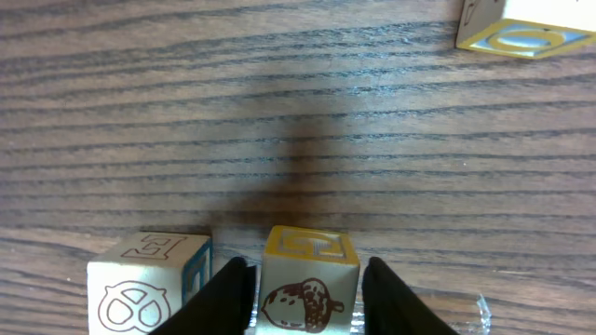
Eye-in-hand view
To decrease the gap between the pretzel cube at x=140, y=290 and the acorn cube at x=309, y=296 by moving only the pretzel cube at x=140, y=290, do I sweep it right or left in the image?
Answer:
right
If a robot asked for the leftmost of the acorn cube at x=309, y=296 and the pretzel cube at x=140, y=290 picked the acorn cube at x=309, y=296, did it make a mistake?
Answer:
yes
